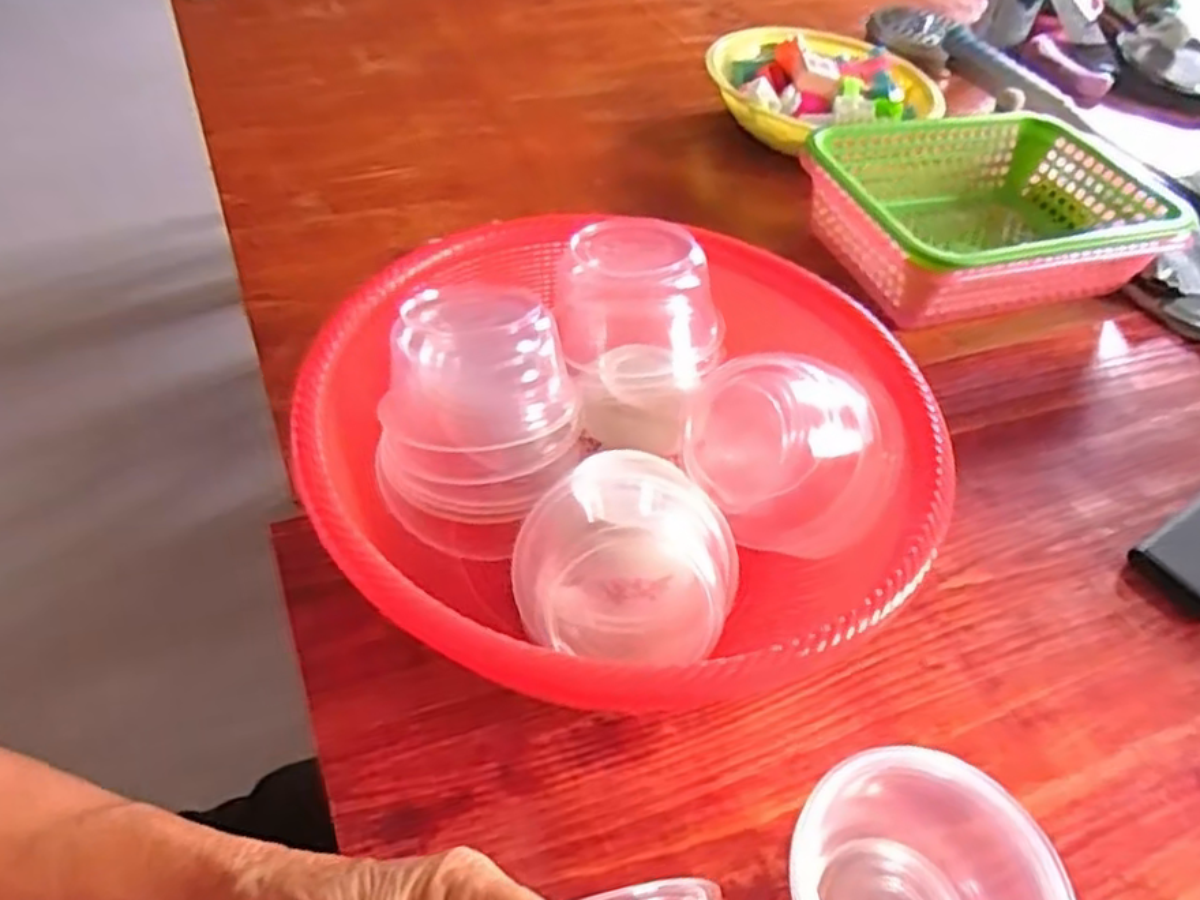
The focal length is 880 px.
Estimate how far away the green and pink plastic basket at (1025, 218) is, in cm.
80.3
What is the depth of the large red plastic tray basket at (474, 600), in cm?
51.4
